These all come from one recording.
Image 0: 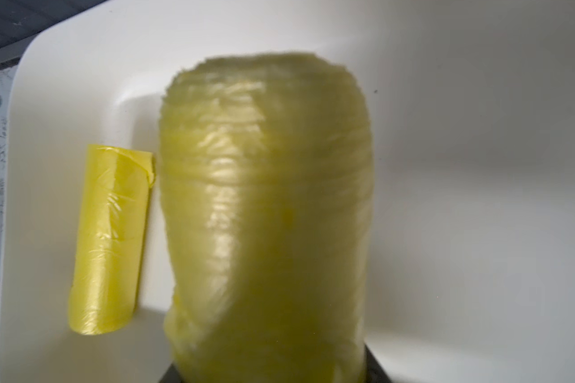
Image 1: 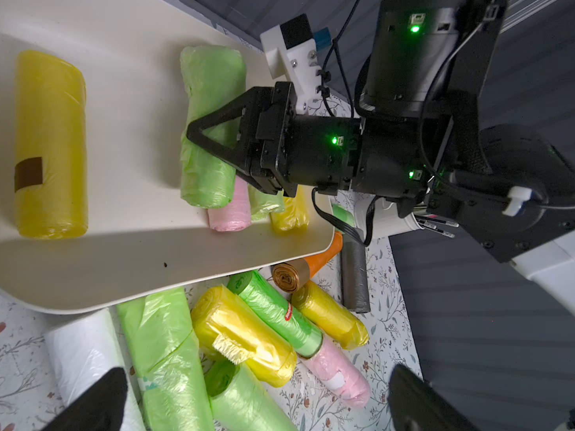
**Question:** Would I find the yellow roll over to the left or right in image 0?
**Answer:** left

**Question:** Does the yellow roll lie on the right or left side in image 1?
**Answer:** left

